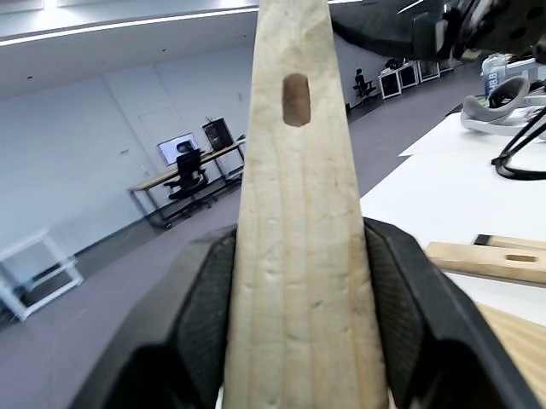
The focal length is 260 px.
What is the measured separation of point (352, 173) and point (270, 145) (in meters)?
0.03

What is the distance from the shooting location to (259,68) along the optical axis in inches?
3.96

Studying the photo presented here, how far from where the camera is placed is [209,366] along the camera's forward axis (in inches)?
2.40

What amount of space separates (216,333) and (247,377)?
0.56 inches

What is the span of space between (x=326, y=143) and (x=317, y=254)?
4.1 cm

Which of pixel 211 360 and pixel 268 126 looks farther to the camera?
pixel 268 126

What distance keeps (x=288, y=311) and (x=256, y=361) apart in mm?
15

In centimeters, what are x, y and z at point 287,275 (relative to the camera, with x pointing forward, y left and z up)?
(7.4, -0.2, -1.6)

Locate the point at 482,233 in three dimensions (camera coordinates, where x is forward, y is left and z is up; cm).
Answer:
(36.6, -28.4, -1.9)

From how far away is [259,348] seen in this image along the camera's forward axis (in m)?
0.07

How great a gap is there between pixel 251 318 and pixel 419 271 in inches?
1.75

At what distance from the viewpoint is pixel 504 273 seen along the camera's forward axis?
11.03 inches

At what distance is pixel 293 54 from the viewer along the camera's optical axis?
10.6cm

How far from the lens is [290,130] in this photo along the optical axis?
0.09 metres

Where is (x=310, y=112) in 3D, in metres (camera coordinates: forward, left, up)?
(0.100, -0.011, 0.041)

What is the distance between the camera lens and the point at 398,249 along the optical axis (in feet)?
0.22

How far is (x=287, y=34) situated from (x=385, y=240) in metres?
0.10

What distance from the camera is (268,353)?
68 mm

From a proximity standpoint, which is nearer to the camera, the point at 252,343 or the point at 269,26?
the point at 252,343

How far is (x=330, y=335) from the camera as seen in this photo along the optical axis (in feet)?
0.22

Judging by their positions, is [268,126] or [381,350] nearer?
[381,350]
